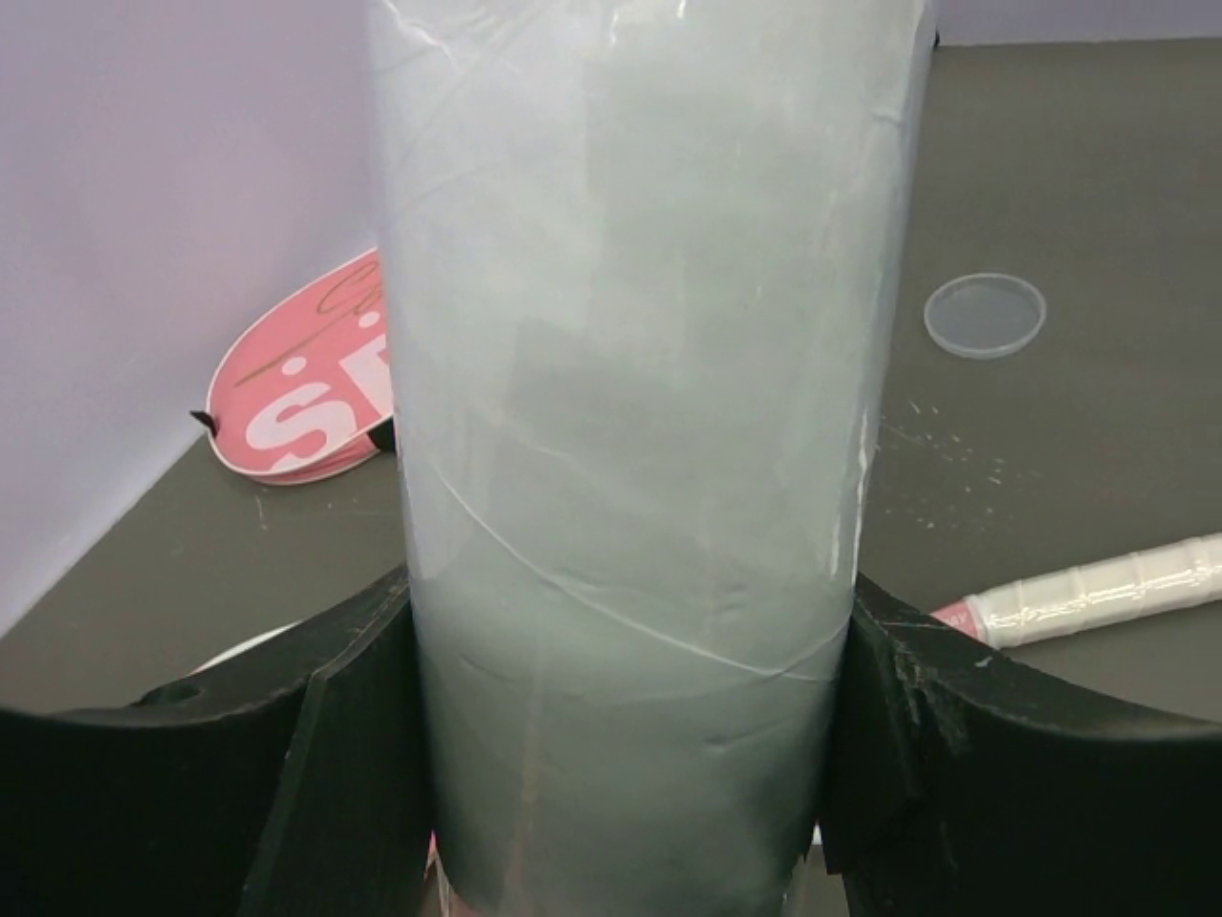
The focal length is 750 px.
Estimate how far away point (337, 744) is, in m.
0.081
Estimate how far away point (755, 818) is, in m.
0.092
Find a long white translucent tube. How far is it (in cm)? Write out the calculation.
Position in the image: (1142, 583)
Edges: (1077, 569), (1091, 628)
Size in pixels = sqrt((1091 - 1077)^2 + (628 - 569)^2) = 61 px
Actual size: about 2.5 cm
Depth = focal length * actual size / size in pixels = 750 * 2.5 / 61 = 30.7 cm
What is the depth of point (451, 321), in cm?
7.2
